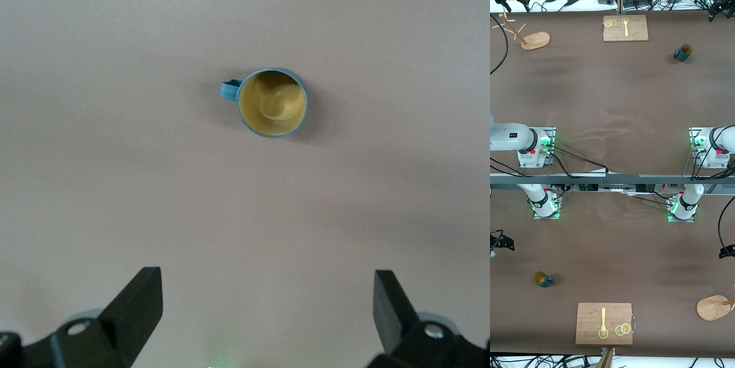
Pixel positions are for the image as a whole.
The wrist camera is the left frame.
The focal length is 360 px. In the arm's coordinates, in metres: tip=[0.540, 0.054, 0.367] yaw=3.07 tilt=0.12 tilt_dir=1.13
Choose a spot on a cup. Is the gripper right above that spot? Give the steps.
Cup: pixel (271, 103)
Going straight down, the gripper lands at: (295, 130)
Offset right in the picture ≈ -0.033 m
Offset up in the picture ≈ 0.040 m
Picture right, in the arm's axes = (cos(yaw), sin(yaw)) = (cos(3.07), sin(3.07)) = (-0.997, 0.072)
Picture up, in the arm's axes = (-sin(yaw), cos(yaw)) = (-0.072, -0.997)
Move = offset right × picture right + offset up × picture up = -0.033 × (-0.997, 0.072) + 0.040 × (-0.072, -0.997) = (0.030, -0.042) m
Goal = tip + move = (0.540, 0.054) + (0.030, -0.042) = (0.570, 0.012) m
Distance to move = √(0.030² + (-0.042)²) = 0.052 m
Lined up (within 0.02 m)? 0.052 ≥ 0.02, so no
